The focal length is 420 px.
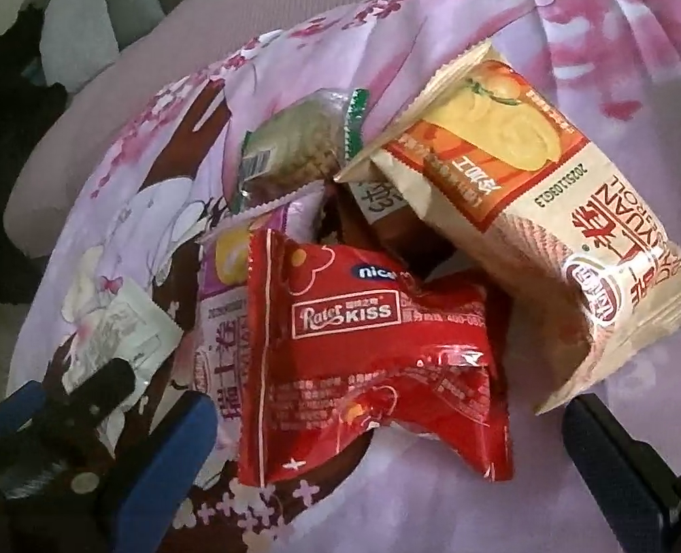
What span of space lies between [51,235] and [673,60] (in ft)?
3.843

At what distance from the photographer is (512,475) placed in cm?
10.3

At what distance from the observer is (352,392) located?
0.312 ft

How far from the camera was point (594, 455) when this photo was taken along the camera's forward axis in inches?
3.06

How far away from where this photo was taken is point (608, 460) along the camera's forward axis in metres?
0.071

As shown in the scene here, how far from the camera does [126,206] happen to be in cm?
29.2

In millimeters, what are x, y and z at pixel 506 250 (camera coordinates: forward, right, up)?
(90, 38, 6)

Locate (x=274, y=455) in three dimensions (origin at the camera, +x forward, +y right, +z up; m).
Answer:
(0.100, -0.018, -0.046)

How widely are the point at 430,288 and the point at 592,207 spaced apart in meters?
0.048

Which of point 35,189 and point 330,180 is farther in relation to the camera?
point 35,189

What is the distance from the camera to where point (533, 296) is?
93 mm

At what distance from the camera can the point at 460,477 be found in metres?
0.111

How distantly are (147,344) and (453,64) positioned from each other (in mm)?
195

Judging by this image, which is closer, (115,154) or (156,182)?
(156,182)

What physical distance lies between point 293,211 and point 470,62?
8.4cm

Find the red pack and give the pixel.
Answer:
(371, 371)

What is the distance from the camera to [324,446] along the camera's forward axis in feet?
0.322

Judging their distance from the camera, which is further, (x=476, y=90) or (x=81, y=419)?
(x=81, y=419)
